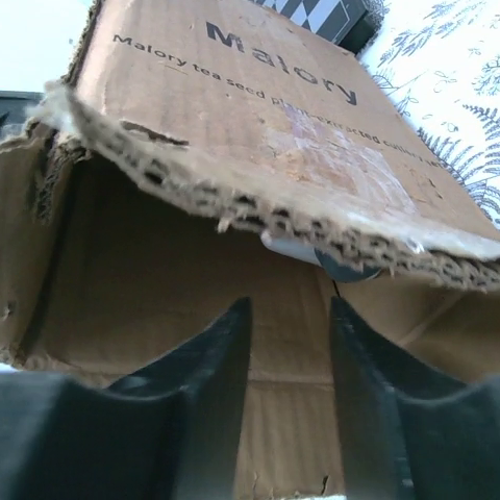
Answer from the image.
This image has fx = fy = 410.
**Question:** Which direction, left or right, aligns the end effector with the box at 218,127?
**Answer:** left

**Question:** From this vantage point, how far off is the box at 218,127?
**Answer:** approximately 11.9 cm

